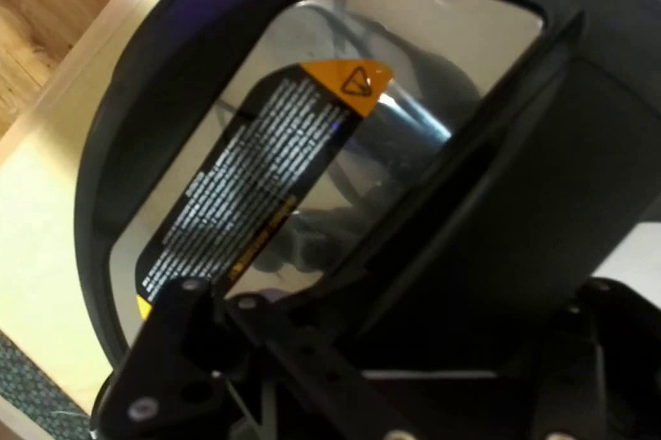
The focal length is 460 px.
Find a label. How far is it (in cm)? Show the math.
Position in the image: (307, 105)
Edge pixels: (213, 147), (292, 209)
Apparent size = sqrt((292 - 213)^2 + (209 - 147)^2) = 100 px
True size: about 3.5 cm
Distance from the camera = focal length * true size / apparent size = 460 * 3.5 / 100 = 16.1 cm
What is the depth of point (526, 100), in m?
0.108
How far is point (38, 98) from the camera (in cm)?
46.2
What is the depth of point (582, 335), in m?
0.109
